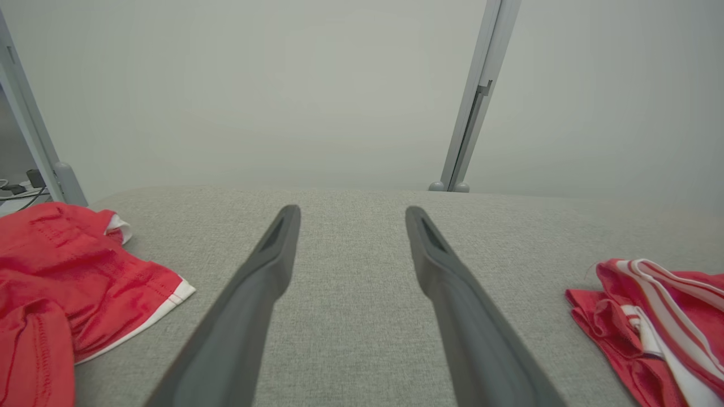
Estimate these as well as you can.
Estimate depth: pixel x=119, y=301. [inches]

8.0

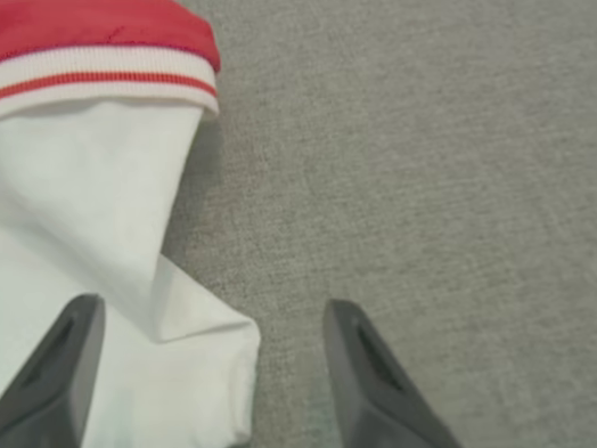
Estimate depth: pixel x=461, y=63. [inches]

7.7

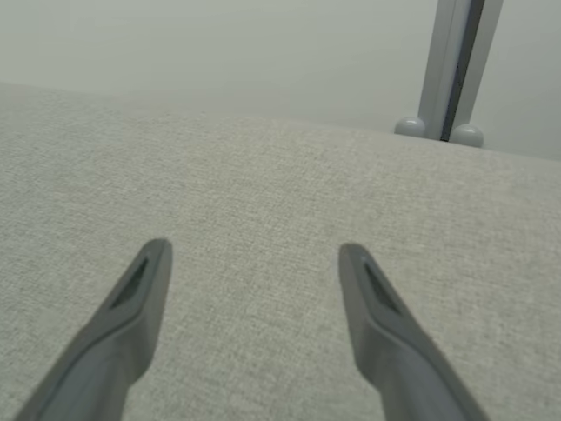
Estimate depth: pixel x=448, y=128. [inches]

22.7

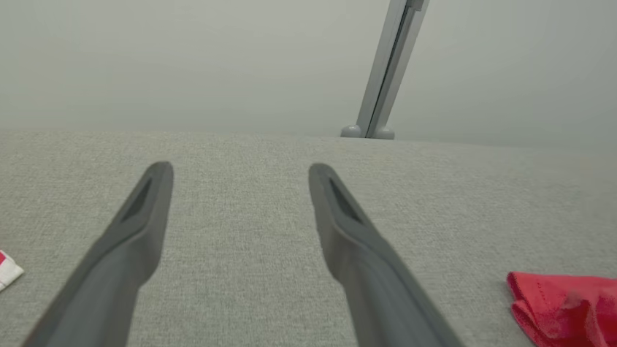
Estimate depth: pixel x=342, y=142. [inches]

16.5

